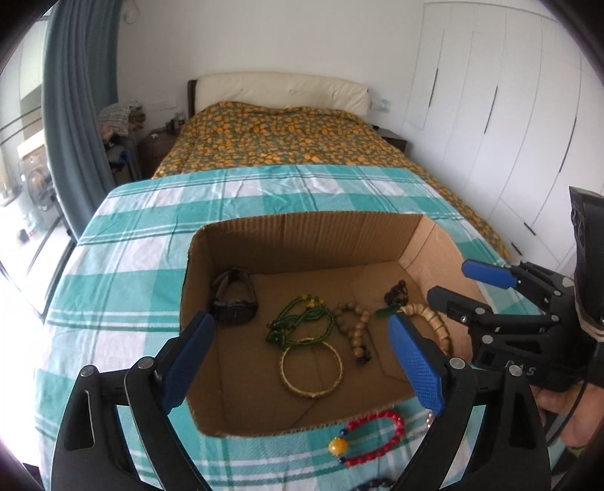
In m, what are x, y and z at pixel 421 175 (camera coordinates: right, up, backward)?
(0.817, 0.504, -1.363)

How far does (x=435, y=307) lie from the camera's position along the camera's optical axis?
0.152 meters

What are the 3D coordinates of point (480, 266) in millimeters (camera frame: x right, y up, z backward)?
(166, -14, -167)

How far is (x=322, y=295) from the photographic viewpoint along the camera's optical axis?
289 millimetres

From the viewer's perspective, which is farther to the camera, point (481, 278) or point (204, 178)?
point (204, 178)

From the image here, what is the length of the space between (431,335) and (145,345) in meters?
0.351

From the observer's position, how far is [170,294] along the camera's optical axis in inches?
10.58

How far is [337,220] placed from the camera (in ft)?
0.873

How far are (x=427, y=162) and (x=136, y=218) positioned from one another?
2.652 metres

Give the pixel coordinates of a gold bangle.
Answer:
[311, 370]

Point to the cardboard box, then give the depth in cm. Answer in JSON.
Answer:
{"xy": [321, 237], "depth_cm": 28.0}

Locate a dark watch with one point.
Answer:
(234,298)

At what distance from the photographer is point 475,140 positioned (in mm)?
1476

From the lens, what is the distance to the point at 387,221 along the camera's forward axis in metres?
0.284

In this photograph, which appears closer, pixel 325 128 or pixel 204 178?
pixel 204 178

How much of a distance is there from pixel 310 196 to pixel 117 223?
0.403m

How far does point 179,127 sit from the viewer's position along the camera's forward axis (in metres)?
1.855

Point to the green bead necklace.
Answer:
(299,321)

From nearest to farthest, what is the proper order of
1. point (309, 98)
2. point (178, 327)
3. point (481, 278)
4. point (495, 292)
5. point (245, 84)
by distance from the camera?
1. point (481, 278)
2. point (178, 327)
3. point (495, 292)
4. point (245, 84)
5. point (309, 98)

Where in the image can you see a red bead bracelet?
[372, 438]

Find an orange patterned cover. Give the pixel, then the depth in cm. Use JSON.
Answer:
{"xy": [279, 136], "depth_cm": 161.9}

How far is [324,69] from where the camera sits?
1783mm

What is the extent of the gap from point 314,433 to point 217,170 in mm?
564
